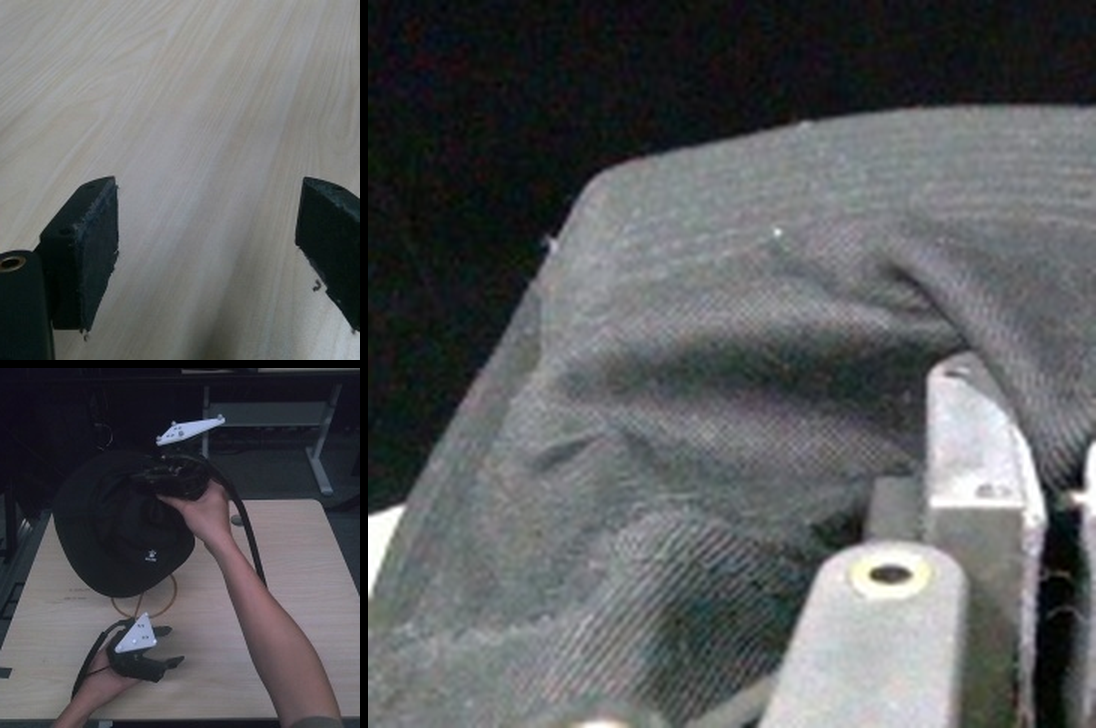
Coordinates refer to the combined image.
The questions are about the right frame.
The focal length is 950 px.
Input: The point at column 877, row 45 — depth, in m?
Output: ~1.002 m
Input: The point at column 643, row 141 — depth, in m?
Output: ~1.005 m
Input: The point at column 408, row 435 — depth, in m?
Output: ~1.158 m
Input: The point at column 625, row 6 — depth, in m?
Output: ~0.921 m
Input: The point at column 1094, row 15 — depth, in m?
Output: ~1.042 m
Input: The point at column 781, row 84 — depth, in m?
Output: ~1.003 m
